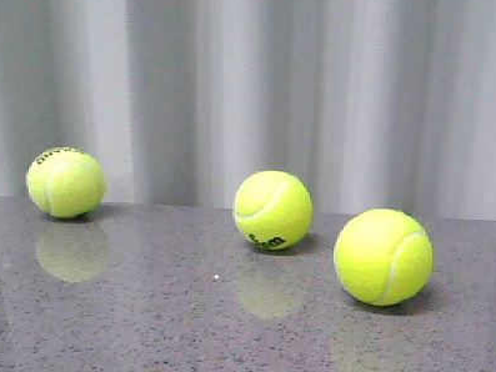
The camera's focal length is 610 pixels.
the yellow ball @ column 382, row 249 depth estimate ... 39.5 cm
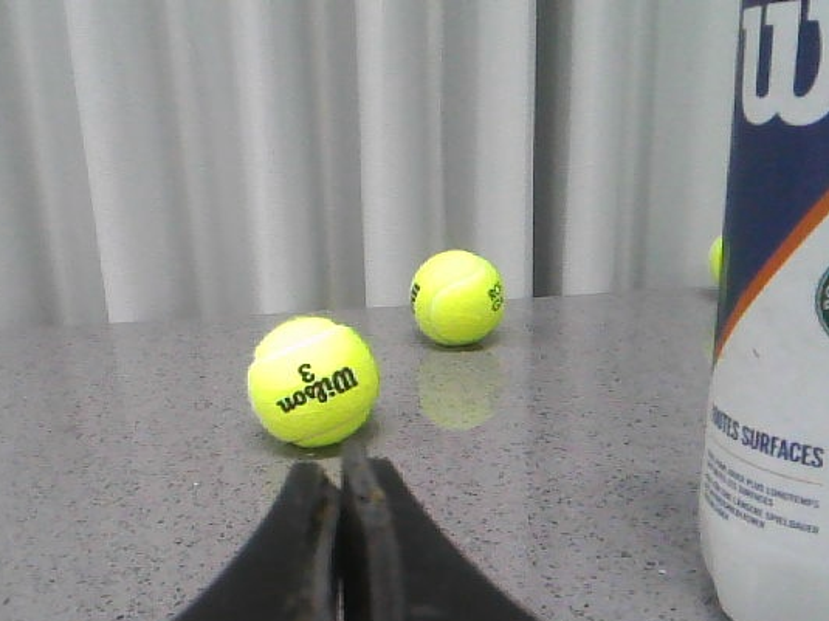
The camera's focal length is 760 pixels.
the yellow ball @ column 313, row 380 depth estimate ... 37.1 cm
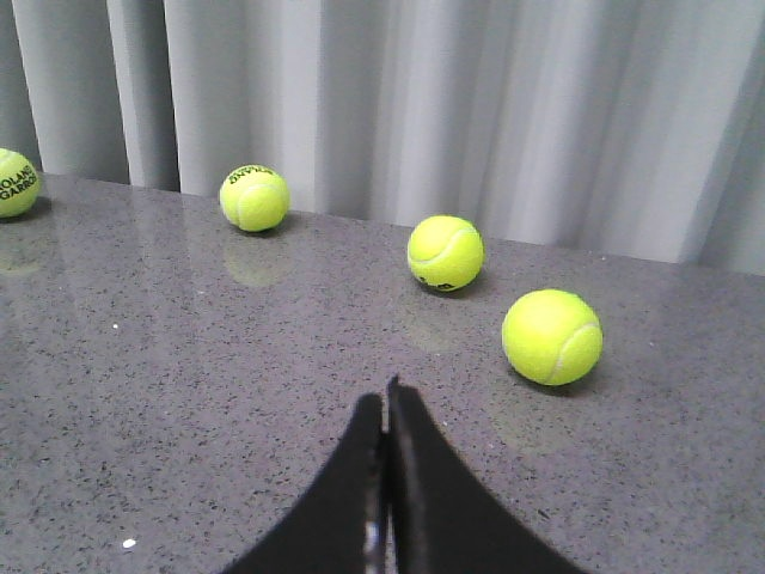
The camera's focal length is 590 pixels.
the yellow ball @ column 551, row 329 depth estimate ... 39.0 cm
